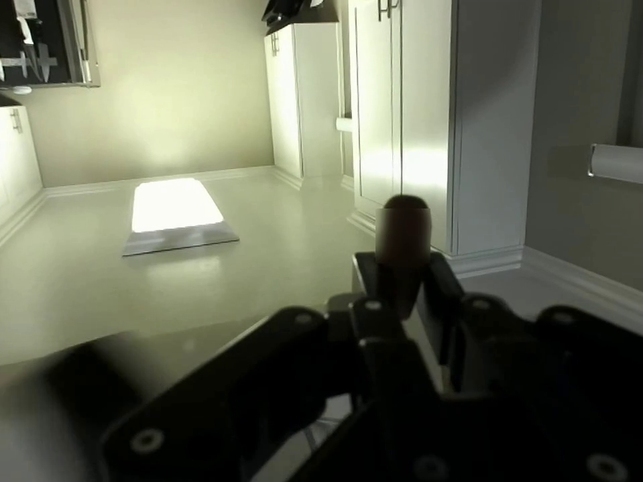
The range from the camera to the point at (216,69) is 397.4 cm.
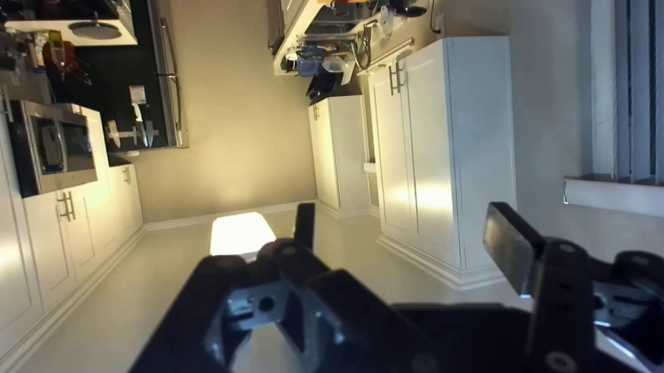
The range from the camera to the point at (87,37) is 299.3 cm.
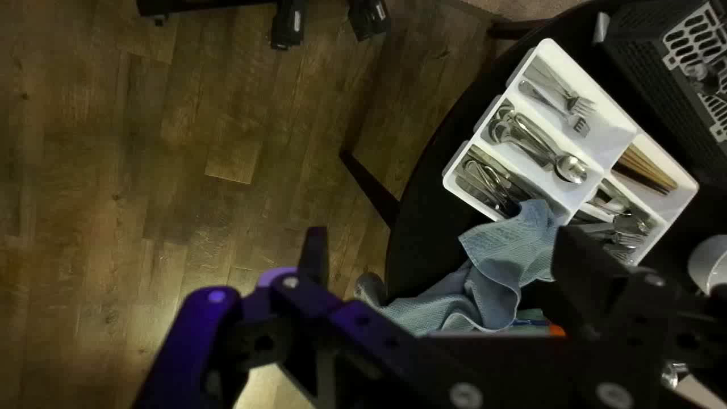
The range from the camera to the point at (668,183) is 80.1 cm.
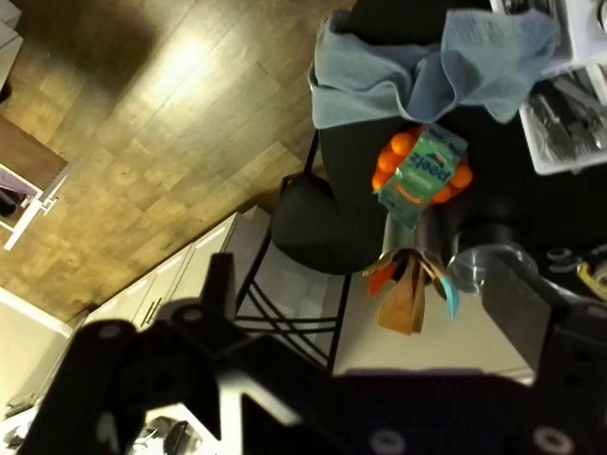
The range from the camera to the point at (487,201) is 107.7 cm.
